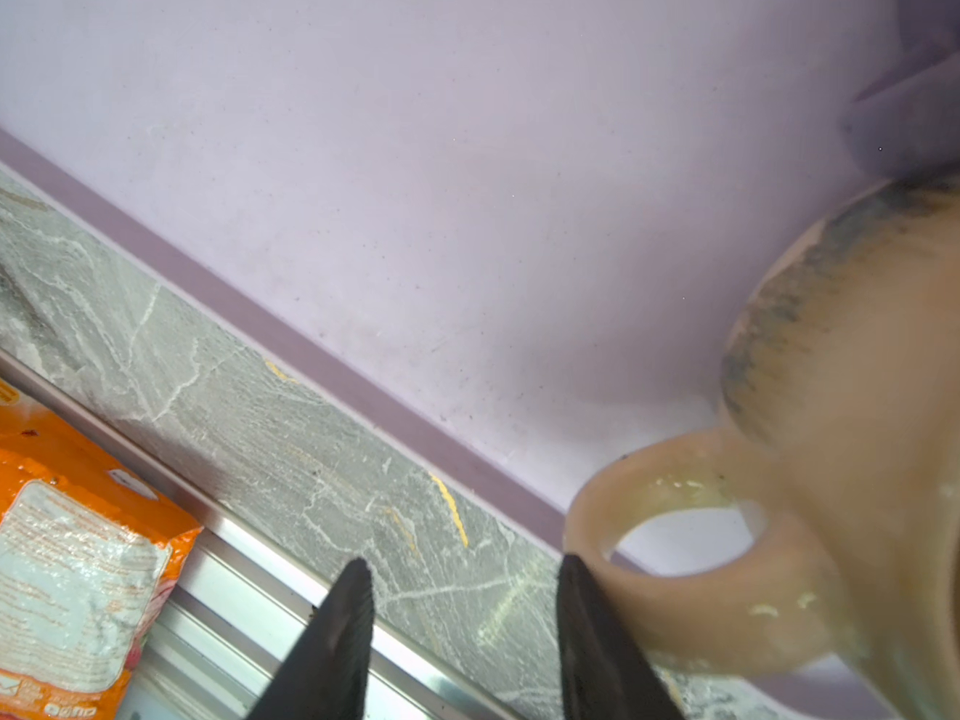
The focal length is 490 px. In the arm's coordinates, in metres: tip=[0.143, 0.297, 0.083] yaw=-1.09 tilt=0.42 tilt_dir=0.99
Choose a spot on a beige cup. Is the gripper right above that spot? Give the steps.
Beige cup: pixel (929, 442)
Spot straight below the gripper: (501, 446)
Error right in the image ≈ 0.065 m
Error up in the image ≈ 0.037 m
Image right, in the arm's axes = (cos(yaw), sin(yaw)) = (cos(-1.09), sin(-1.09)) = (0.462, -0.887)
Image up, in the arm's axes = (-sin(yaw), cos(yaw)) = (0.887, 0.462)
Move = error right · image right + error up · image up = 0.065 · (0.462, -0.887) + 0.037 · (0.887, 0.462) = (0.063, -0.041) m
Target = tip + move = (0.143, 0.297) + (0.063, -0.041) = (0.206, 0.256) m
Distance to move = √(0.063² + (-0.041)²) = 0.075 m
Lined up (within 0.02 m)? 0.075 ≥ 0.02, so no
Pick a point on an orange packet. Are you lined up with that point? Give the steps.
Orange packet: pixel (24, 551)
Spot straight below the gripper: (501, 446)
Error right in the image ≈ -0.167 m
Error up in the image ≈ -0.038 m
Image right, in the arm's axes = (cos(yaw), sin(yaw)) = (cos(-1.09), sin(-1.09)) = (0.462, -0.887)
Image up, in the arm's axes = (-sin(yaw), cos(yaw)) = (0.887, 0.462)
Move = error right · image right + error up · image up = -0.167 · (0.462, -0.887) + (-0.038) · (0.887, 0.462) = (-0.111, 0.131) m
Target = tip + move = (0.143, 0.297) + (-0.111, 0.131) = (0.032, 0.428) m
Distance to move = √((-0.111)² + 0.131²) = 0.172 m
Lined up (within 0.02 m)? 0.172 ≥ 0.02, so no
